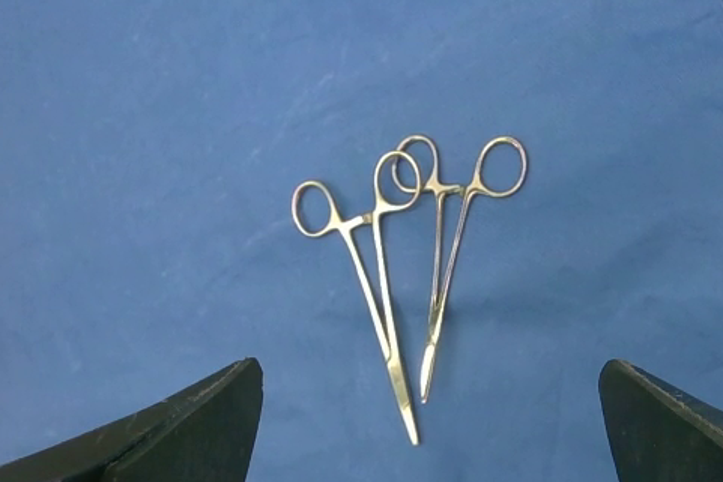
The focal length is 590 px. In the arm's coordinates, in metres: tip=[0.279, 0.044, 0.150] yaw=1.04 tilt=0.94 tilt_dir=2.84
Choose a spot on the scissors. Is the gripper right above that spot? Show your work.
Scissors: pixel (372, 218)
Where the gripper would land: (516, 348)
Offset right in the image ≈ -0.070 m
Offset up in the image ≈ 0.063 m
Image right, in the arm's axes = (cos(yaw), sin(yaw)) = (cos(1.04), sin(1.04)) = (0.506, 0.862)
Image up, in the arm's axes = (-sin(yaw), cos(yaw)) = (-0.862, 0.506)
Move = offset right × image right + offset up × image up = -0.070 × (0.506, 0.862) + 0.063 × (-0.862, 0.506) = (-0.090, -0.028) m
Target = tip + move = (0.279, 0.044) + (-0.090, -0.028) = (0.189, 0.016) m
Distance to move = √((-0.090)² + (-0.028)²) = 0.094 m
Lined up (within 0.02 m)? 0.094 ≥ 0.02, so no
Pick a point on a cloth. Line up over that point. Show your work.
Cloth: pixel (148, 87)
Where the gripper would land: (516, 348)
Offset right in the image ≈ -0.206 m
Offset up in the image ≈ 0.143 m
Image right, in the arm's axes = (cos(yaw), sin(yaw)) = (cos(1.04), sin(1.04)) = (0.506, 0.862)
Image up, in the arm's axes = (-sin(yaw), cos(yaw)) = (-0.862, 0.506)
Move = offset right × image right + offset up × image up = -0.206 × (0.506, 0.862) + 0.143 × (-0.862, 0.506) = (-0.228, -0.105) m
Target = tip + move = (0.279, 0.044) + (-0.228, -0.105) = (0.051, -0.061) m
Distance to move = √((-0.228)² + (-0.105)²) = 0.251 m
Already lined up (within 0.02 m)? 0.251 ≥ 0.02, so no
